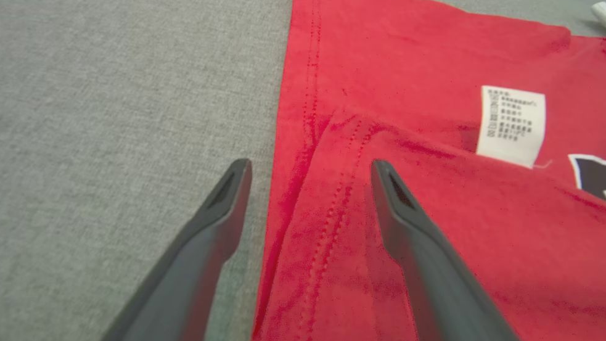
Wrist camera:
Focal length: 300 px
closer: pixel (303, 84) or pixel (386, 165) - pixel (386, 165)
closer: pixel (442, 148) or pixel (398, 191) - pixel (398, 191)
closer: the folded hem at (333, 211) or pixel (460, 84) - the folded hem at (333, 211)
